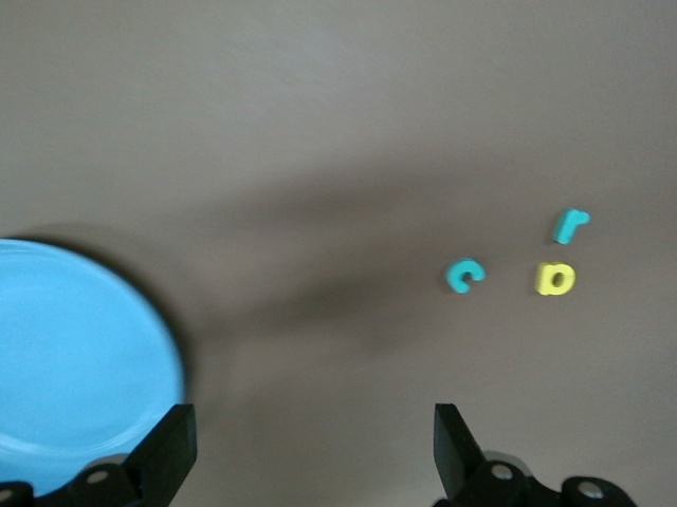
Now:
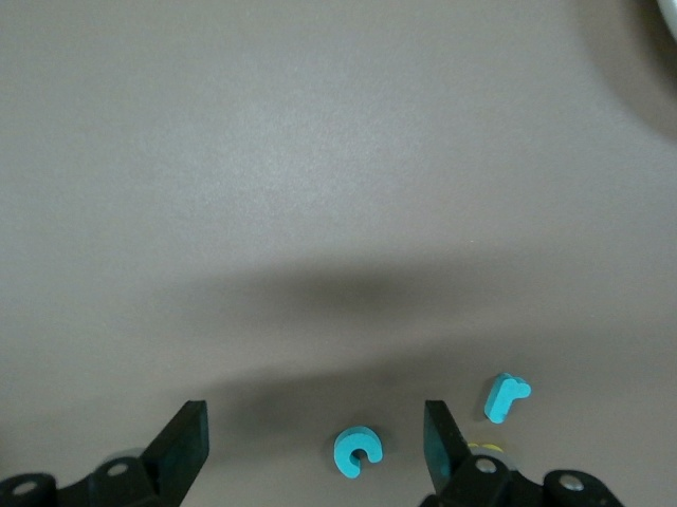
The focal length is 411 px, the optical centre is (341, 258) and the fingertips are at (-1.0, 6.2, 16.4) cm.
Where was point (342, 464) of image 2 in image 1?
[454, 284]
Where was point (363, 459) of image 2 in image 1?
[471, 279]
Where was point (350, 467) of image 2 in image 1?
[461, 285]
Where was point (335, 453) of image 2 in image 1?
[448, 277]
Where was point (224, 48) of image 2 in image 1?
out of view
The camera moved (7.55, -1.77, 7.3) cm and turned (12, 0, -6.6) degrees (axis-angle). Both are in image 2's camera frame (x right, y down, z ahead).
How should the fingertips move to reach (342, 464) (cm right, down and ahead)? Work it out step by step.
Same point in image 1: (454, 284)
Lens distortion: small
With the camera's turn undone = (454, 284) rotated by (-12, 0, 6.6) degrees = (450, 386)
Shift in x = 450 − 342 = 108 px
Pixels from centre = 450 − 341 = 109 px
Depth = (focal length × move right − pixels from centre × move ahead) ÷ shift = (411 × 7.55 − 109 × 7.3) ÷ 108 = (3103.05 − 795.7) ÷ 108 = 2307.35 ÷ 108 = 21.4 cm
Right of the camera = (x − centre x) × depth ÷ focal length = (342 − 341) × 21.4 ÷ 411 = 0.1 cm
Down from the camera = (y − centre y) × depth ÷ focal length = (464 − 258) × 21.4 ÷ 411 = 10.7 cm
Offset = (right, down, depth) − fingertips = (0.1, 10.7, 21.4) − (-1.0, 6.2, 16.4) = (1.1, 4.5, 5.0) cm
Is that point where the fingertips would close? no
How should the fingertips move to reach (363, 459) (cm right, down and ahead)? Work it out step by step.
Same point in image 1: (471, 279)
Lens distortion: small
With the camera's turn undone = (471, 279) rotated by (-12, 0, 6.6) degrees = (467, 383)
Shift in x = 467 − 363 = 104 px
Pixels from centre = 467 − 341 = 126 px
Depth = (focal length × move right − pixels from centre × move ahead) ÷ shift = (411 × 7.55 − 126 × 7.3) ÷ 104 = (3103.05 − 919.8) ÷ 104 = 2183.25 ÷ 104 = 21.0 cm
Right of the camera = (x − centre x) × depth ÷ focal length = (363 − 341) × 21.0 ÷ 411 = 1.1 cm
Down from the camera = (y − centre y) × depth ÷ focal length = (459 − 258) × 21.0 ÷ 411 = 10.3 cm
Offset = (right, down, depth) − fingertips = (1.1, 10.3, 21.0) − (-1.0, 6.2, 16.4) = (2.1, 4.1, 4.6) cm
Is that point where the fingertips would close? no
